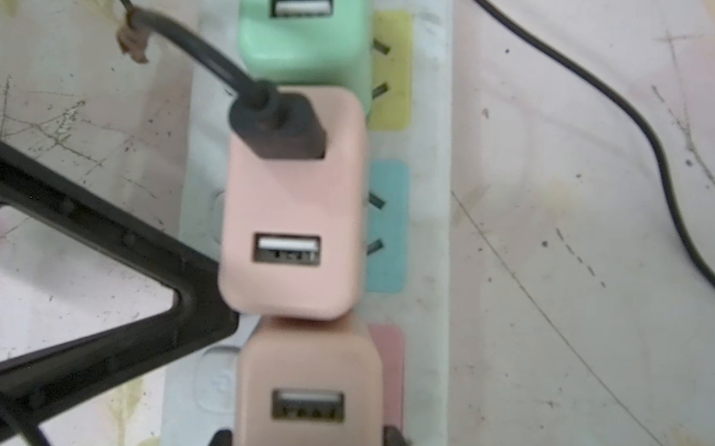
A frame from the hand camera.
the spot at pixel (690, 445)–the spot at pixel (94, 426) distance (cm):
18.9
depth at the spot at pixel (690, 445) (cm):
14.9
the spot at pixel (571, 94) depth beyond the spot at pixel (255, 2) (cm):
7.1
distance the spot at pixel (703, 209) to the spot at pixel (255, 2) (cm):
14.8
